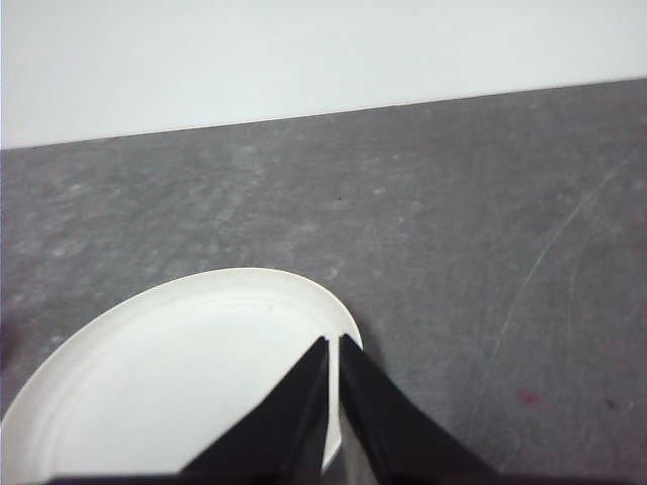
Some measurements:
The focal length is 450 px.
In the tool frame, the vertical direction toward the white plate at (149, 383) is down.
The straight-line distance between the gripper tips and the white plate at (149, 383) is 8.0 in.
